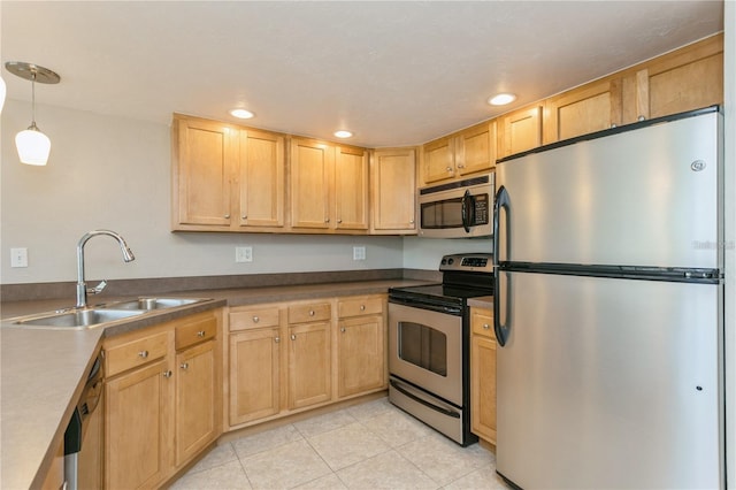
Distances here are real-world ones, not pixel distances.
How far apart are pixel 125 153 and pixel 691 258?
3093 mm

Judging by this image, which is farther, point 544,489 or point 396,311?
point 396,311

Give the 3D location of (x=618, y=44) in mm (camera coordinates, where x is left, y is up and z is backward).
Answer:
(-1113, 893, -1604)

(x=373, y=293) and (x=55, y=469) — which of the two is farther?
(x=373, y=293)

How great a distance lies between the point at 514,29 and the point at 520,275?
108 centimetres

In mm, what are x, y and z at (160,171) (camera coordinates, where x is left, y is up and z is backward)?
(1485, 522, -2580)

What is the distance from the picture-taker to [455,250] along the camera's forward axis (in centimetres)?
313

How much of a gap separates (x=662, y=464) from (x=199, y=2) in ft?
7.67

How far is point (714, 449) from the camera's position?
116 cm

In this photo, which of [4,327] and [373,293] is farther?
[373,293]

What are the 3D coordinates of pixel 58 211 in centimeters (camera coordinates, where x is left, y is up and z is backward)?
(195, 21, -227)

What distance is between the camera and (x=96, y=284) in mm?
2350

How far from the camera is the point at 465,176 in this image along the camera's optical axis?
8.86 feet

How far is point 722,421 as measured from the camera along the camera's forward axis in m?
1.16

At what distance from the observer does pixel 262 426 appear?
2.47 m

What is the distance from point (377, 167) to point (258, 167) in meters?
1.07

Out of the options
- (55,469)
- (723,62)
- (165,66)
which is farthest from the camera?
(165,66)

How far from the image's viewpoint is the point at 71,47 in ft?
5.30

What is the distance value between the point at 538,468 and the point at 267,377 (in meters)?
1.66

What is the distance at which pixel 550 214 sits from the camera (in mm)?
1621

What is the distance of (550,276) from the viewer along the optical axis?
1.62m

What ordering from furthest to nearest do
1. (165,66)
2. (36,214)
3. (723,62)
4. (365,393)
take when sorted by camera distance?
(365,393), (36,214), (165,66), (723,62)

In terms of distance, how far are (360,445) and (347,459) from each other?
0.16 meters
